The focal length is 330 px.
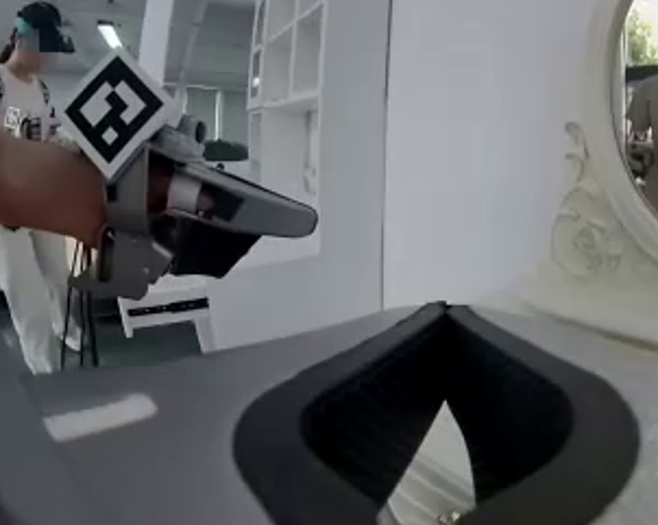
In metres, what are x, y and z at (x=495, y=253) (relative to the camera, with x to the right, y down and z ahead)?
(0.386, -0.004, 0.728)

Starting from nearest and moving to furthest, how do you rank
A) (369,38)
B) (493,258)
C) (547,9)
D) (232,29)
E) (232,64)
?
1. (547,9)
2. (493,258)
3. (369,38)
4. (232,29)
5. (232,64)

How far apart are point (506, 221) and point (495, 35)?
448 mm

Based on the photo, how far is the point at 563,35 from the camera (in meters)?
0.414

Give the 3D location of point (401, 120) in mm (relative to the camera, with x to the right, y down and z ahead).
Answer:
(215, -441, 963)

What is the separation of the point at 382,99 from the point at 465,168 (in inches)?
17.62

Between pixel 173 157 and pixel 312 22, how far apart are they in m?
1.097

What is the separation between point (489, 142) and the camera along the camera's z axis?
2.177ft

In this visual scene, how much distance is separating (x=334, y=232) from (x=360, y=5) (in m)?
0.756

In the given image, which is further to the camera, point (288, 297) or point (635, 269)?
point (288, 297)

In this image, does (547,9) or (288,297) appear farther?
(288,297)

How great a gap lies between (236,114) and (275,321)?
4389mm

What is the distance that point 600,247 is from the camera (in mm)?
461

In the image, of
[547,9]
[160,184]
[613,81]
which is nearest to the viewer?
[160,184]

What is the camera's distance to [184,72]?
440.2 cm

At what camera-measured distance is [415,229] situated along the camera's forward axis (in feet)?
3.306

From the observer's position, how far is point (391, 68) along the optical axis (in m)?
0.964

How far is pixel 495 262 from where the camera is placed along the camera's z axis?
2.411 ft

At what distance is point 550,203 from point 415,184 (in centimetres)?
46.6

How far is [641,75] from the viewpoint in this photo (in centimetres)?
31.6

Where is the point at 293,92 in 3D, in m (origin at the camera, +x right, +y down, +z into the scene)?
(-0.163, -0.607, 1.148)

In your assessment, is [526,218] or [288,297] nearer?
[526,218]

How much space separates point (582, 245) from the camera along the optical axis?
0.491 metres
